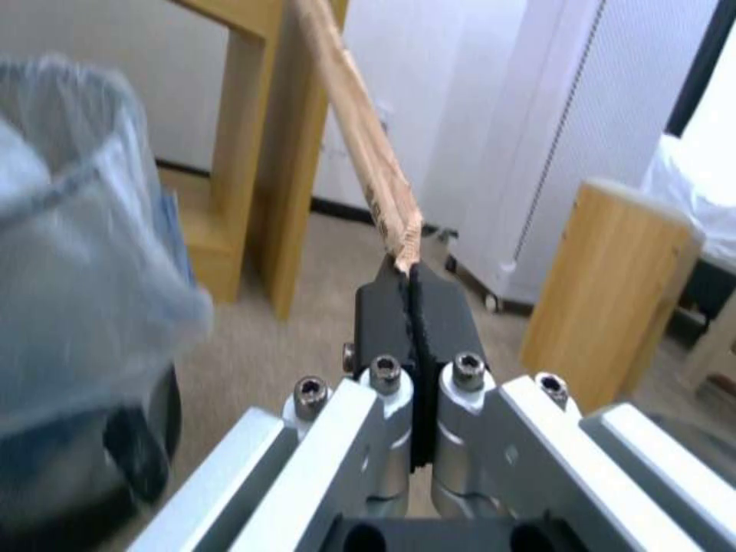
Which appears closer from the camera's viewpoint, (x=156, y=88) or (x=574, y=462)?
(x=574, y=462)

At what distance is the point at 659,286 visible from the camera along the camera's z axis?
83.3 cm

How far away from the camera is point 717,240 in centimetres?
157.9

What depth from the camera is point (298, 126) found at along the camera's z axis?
734 millimetres

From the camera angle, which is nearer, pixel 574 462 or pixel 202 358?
pixel 574 462

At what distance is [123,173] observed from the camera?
0.906 feet

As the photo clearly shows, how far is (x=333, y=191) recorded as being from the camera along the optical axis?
155.1cm

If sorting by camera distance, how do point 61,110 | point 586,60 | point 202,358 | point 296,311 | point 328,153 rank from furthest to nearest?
point 328,153 → point 586,60 → point 296,311 → point 202,358 → point 61,110

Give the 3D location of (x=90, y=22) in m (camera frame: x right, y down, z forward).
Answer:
(-0.828, -0.564, 1.094)

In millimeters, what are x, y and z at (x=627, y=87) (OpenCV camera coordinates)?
(879, -484, 1260)

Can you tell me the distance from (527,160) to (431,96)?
2.030 ft

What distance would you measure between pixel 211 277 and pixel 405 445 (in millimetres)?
755

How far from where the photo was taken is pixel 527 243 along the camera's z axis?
1.313 meters

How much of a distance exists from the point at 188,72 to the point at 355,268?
0.756 m

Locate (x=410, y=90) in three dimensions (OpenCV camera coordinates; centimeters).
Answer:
(17.9, -61.0, 163.5)

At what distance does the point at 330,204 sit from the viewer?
1558mm

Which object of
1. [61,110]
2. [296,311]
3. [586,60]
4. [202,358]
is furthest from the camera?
[586,60]

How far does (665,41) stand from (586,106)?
335 millimetres

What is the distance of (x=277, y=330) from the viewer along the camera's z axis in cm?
75.4

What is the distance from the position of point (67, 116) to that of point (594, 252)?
37.76 inches

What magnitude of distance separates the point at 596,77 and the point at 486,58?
646 millimetres

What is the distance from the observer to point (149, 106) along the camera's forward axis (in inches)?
48.56

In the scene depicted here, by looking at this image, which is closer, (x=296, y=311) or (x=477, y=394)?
(x=477, y=394)
